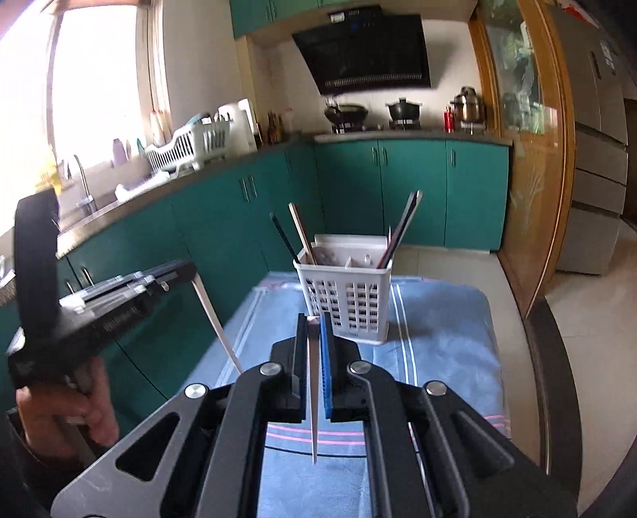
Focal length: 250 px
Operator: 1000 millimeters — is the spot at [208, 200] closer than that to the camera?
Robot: Yes.
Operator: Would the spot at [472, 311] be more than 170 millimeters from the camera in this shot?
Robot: Yes.
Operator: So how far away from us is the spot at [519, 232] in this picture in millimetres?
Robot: 1014 millimeters.
